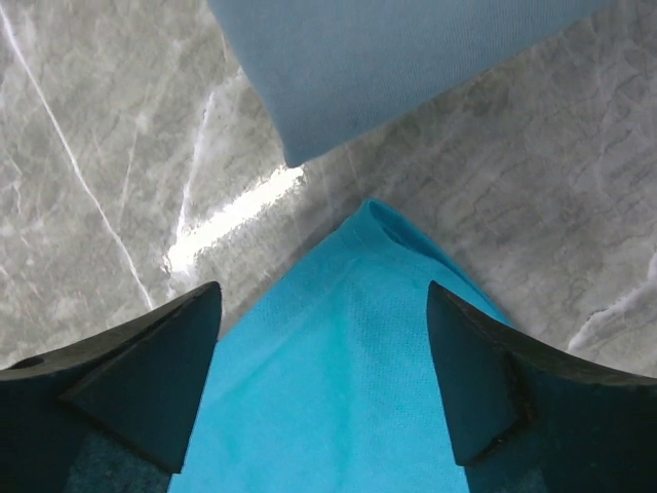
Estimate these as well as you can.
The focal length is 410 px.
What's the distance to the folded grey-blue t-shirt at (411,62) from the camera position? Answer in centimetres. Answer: Roughly 10.5 centimetres.
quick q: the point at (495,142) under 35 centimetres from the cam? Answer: Yes.
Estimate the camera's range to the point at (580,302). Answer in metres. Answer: Roughly 0.166 metres.
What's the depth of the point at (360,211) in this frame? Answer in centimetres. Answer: Roughly 16.7 centimetres.
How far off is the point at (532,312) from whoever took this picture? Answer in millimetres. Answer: Roughly 171 millimetres.
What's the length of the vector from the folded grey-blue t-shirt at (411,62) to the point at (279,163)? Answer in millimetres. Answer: Roughly 78 millimetres.
